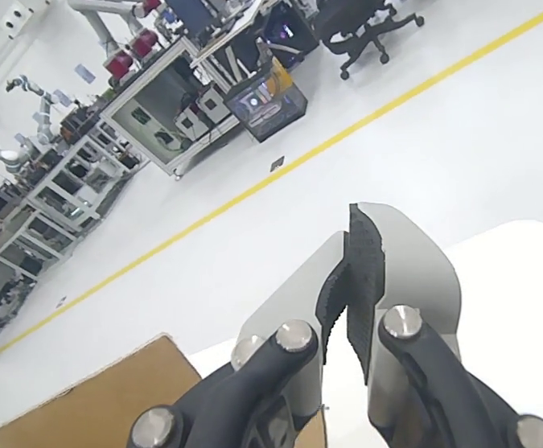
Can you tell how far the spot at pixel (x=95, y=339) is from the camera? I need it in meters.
approximately 2.88 meters
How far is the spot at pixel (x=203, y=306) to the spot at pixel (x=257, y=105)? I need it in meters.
approximately 1.55 meters
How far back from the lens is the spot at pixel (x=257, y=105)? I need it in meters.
approximately 2.94 meters
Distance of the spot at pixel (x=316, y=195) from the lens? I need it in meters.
approximately 2.06 meters
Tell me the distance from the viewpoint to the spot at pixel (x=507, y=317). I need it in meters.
approximately 0.37 meters
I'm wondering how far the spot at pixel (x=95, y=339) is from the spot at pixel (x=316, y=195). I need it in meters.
approximately 1.90 meters
